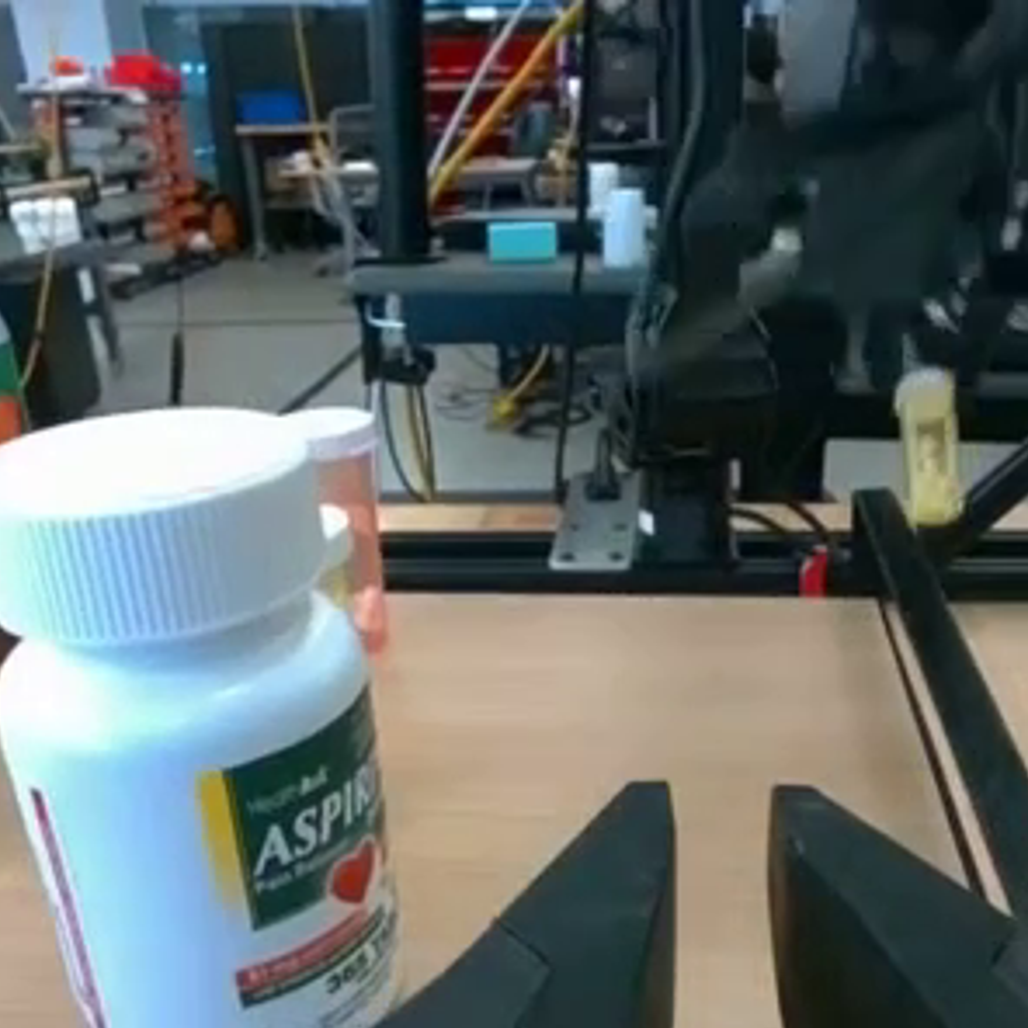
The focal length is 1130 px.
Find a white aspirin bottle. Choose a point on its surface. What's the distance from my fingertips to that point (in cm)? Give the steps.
Where the fingertips would meet: pixel (725, 833), depth ≈ 11.0 cm
White aspirin bottle: pixel (178, 748), depth ≈ 14.1 cm
Forward = object depth − fingertip depth = 14.1 − 11.0 = 3.1 cm
Right of the fingertips ≈ -6.6 cm
Down from the fingertips ≈ -0.5 cm
Distance = √(forward² + right² + down²) = √(3.1² + (-6.6)² + (-0.5)²) = 7.3 cm
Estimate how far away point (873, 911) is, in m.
0.08
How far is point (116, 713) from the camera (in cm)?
14.0
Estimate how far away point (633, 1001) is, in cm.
6.5
